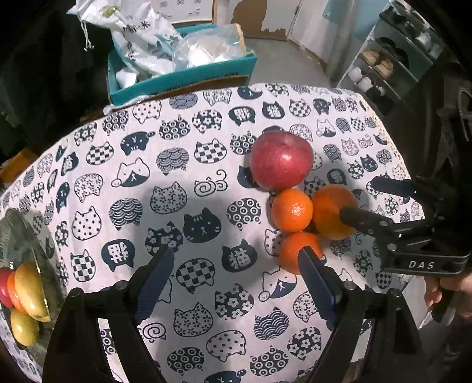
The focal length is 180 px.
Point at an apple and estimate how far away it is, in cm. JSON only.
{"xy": [280, 157], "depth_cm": 16.9}
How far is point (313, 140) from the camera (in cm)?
26.3
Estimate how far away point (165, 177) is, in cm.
20.2
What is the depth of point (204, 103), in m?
0.230
